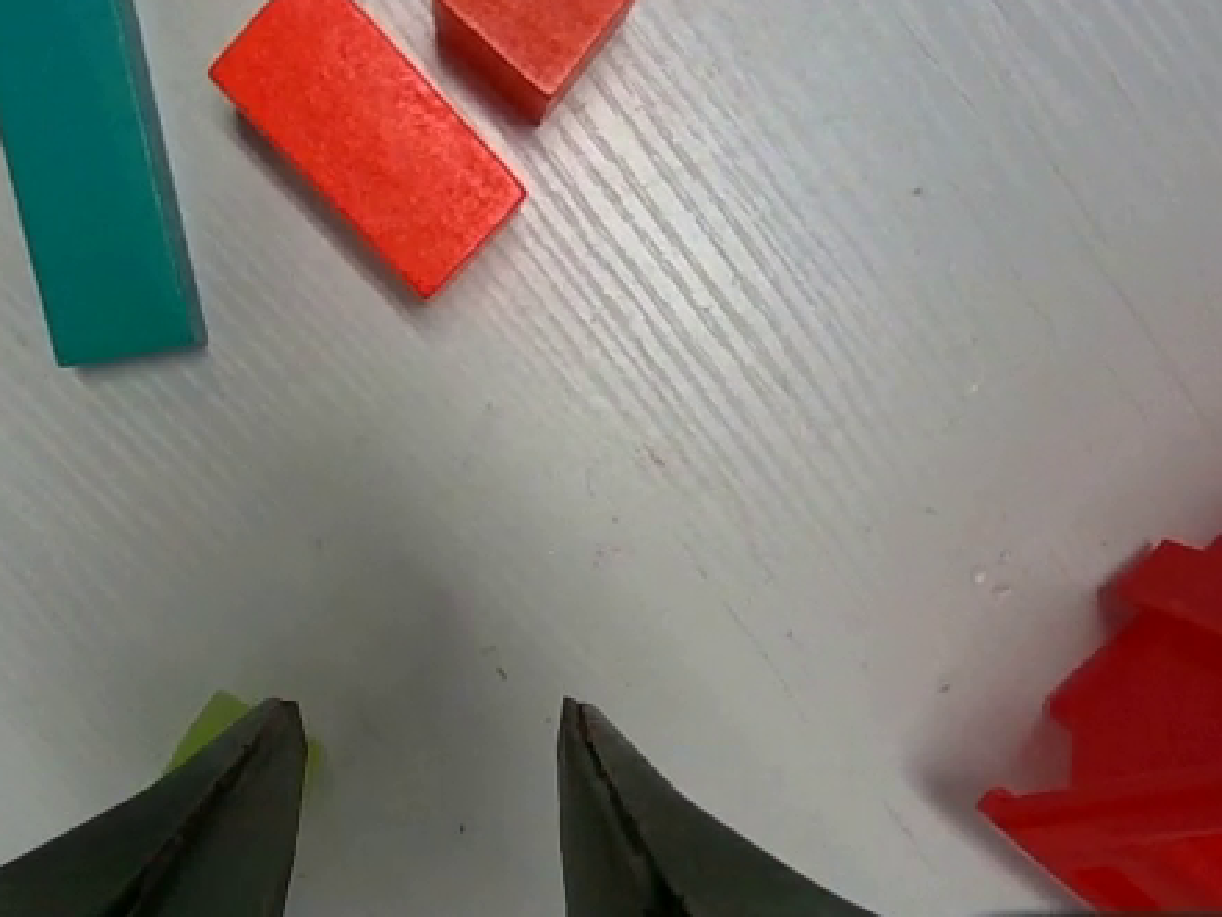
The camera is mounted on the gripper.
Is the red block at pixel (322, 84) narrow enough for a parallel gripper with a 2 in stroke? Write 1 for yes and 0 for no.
1
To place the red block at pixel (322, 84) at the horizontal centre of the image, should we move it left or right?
right
